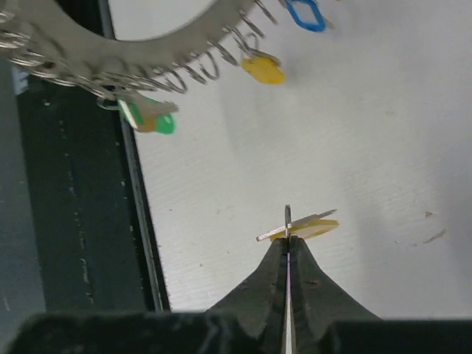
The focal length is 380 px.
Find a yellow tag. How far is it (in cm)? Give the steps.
Position in the image: (262, 67)
Endpoints: (245, 69), (280, 69)
Size in pixels = 280 - 245 = 35 px
Physical size ≈ 2.8 cm
Distance from the camera = focal length · physical size / size in pixels = 380 · 2.8 / 35 = 30.4 cm
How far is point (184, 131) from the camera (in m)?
0.343
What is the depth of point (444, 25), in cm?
26.8
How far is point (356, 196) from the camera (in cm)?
28.7
